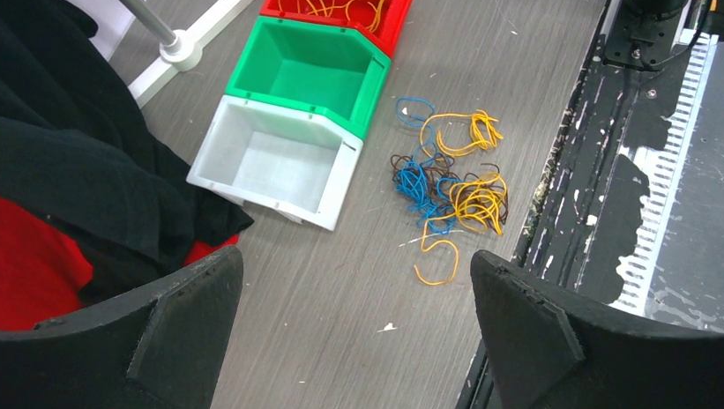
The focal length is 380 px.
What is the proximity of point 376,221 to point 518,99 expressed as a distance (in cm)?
24.3

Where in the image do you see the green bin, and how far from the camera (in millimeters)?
[297, 78], 558 millimeters

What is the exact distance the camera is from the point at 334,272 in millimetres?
473

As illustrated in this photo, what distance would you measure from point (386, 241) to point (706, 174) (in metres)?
0.37

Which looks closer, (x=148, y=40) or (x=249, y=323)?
(x=249, y=323)

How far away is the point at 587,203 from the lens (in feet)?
1.45

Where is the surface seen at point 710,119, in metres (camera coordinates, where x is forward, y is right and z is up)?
(0.441, 0.406, 0.099)

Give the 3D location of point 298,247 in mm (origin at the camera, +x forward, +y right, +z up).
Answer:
(490, -81, -55)

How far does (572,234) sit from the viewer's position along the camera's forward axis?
43.5 centimetres

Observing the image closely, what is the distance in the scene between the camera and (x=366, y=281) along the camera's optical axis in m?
0.46

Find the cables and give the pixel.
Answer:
(447, 183)

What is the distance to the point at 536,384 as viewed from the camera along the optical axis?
3.62 inches

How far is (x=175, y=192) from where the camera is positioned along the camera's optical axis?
28.3 centimetres

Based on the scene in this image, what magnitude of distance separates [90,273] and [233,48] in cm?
38.1

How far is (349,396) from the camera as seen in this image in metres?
0.43

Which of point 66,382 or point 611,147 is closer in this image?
point 66,382

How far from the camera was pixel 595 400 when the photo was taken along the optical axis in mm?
69

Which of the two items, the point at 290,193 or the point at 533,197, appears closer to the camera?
the point at 533,197

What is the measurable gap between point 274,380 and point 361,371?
0.11 metres
